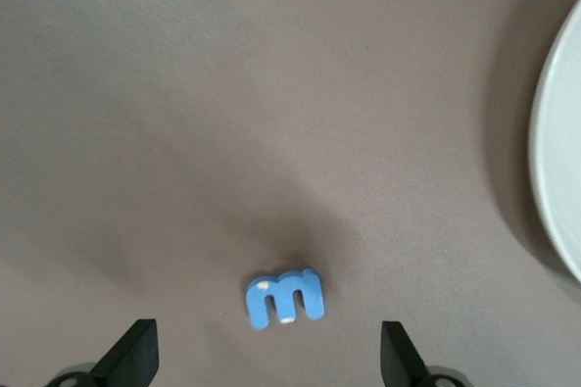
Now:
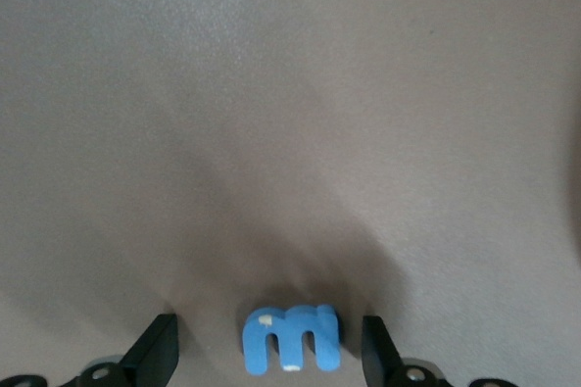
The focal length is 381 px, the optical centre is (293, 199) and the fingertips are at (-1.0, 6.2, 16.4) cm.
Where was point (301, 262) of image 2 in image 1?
[284, 237]
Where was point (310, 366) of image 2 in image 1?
[301, 318]
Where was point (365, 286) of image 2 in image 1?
[338, 251]
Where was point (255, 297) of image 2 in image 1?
[252, 268]
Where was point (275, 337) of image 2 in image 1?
[272, 298]
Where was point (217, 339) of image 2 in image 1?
[225, 305]
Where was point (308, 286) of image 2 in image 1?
[292, 255]
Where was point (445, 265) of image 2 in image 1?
[398, 227]
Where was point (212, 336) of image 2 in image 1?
[221, 303]
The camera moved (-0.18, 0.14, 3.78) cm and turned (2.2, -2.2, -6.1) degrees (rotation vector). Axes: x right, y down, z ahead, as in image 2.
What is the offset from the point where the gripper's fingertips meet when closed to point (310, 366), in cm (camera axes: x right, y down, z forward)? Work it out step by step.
Same point in image 1: (301, 318)
Lens distortion: small
Corrected for the turn = (301, 318) rotated by (-2.2, 2.2, 6.1) degrees = (302, 335)
Parallax in y = 335 - 366 = -31 px
Pixels from centre = 335 - 199 = 136 px
Depth = (focal length * move down - pixels from centre * move ahead) / parallax = (381 * 0.14 - 136 * 3.78) / (-31) = (53.34 - 514.08) / (-31) = -460.74 / (-31) = 14.9 cm
Right of the camera = (x - centre x) * depth / focal length = (310 - 293) * 14.9 / 381 = 0.7 cm
Down from the camera = (y - centre y) * depth / focal length = (366 - 199) * 14.9 / 381 = 6.5 cm
From the fingertips = (right, down, depth) - fingertips = (0.7, 6.5, 14.9) - (-1.0, 6.2, 16.4) = (1.7, 0.3, -1.5) cm
Between the fingers? yes
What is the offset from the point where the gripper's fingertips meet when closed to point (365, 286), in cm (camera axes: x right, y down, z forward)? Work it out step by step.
Same point in image 1: (338, 251)
Lens distortion: small
Corrected for the turn = (338, 251) rotated by (-2.2, 2.2, 6.1) degrees = (347, 272)
Parallax in x = 347 - 365 = -18 px
Pixels from centre = 347 - 293 = 54 px
Depth = (focal length * move right - pixels from centre * move ahead) / parallax = (381 * (-0.18) - 54 * 3.78) / (-18) = (-68.58 - 204.12) / (-18) = -272.7 / (-18) = 15.1 cm
Right of the camera = (x - centre x) * depth / focal length = (365 - 293) * 15.1 / 381 = 2.9 cm
Down from the camera = (y - centre y) * depth / focal length = (286 - 199) * 15.1 / 381 = 3.4 cm
From the fingertips = (right, down, depth) - fingertips = (2.9, 3.4, 15.1) - (-1.0, 6.2, 16.4) = (3.9, -2.8, -1.3) cm
Between the fingers? no
